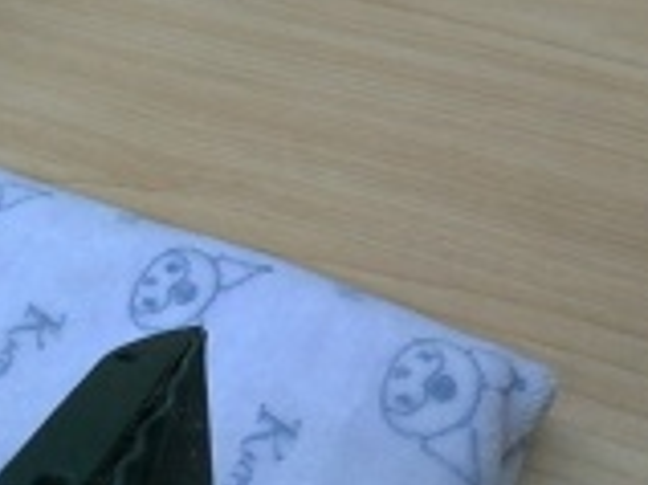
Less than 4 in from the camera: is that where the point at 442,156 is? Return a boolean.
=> false
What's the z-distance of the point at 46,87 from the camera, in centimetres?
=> 27.7
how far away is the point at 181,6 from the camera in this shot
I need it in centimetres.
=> 29.2
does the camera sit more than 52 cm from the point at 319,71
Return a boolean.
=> false
